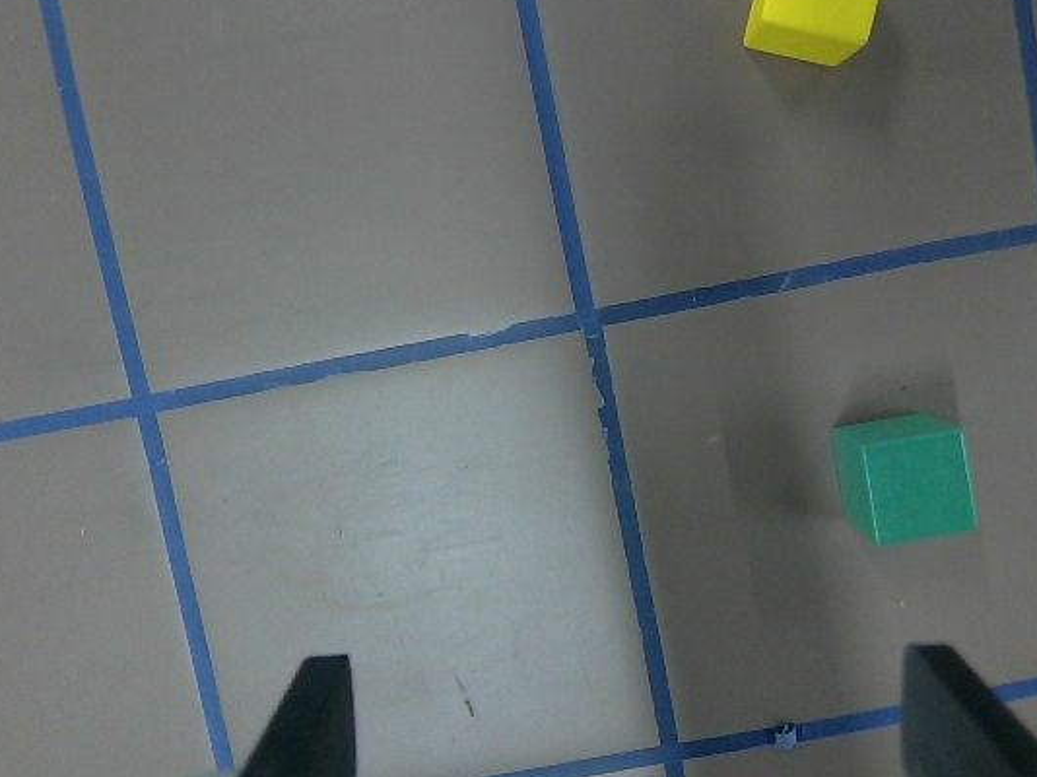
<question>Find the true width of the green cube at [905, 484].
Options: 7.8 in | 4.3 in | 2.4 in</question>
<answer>2.4 in</answer>
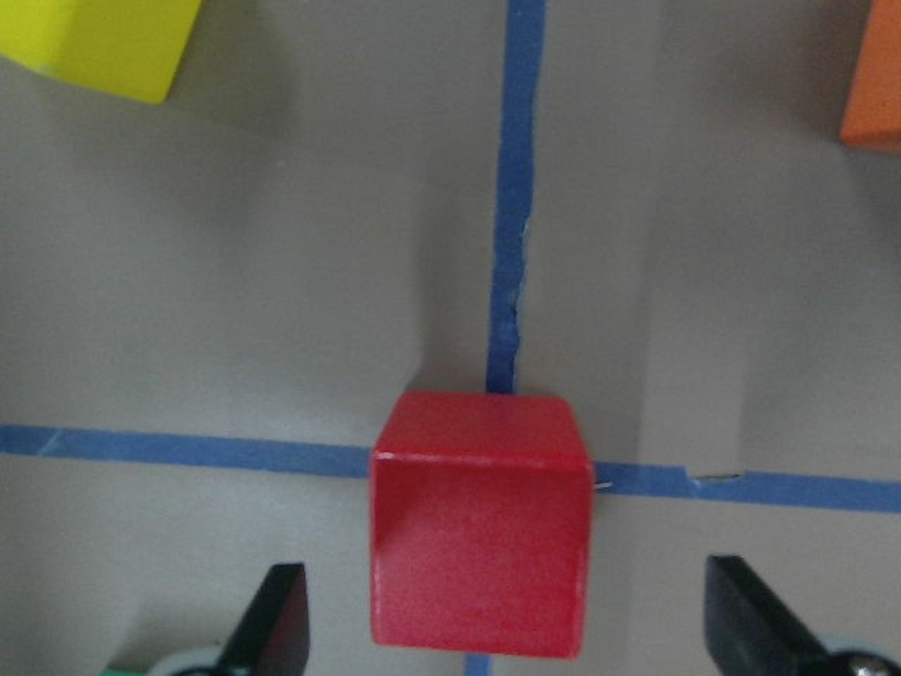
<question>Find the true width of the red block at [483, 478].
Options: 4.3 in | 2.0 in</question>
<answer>2.0 in</answer>
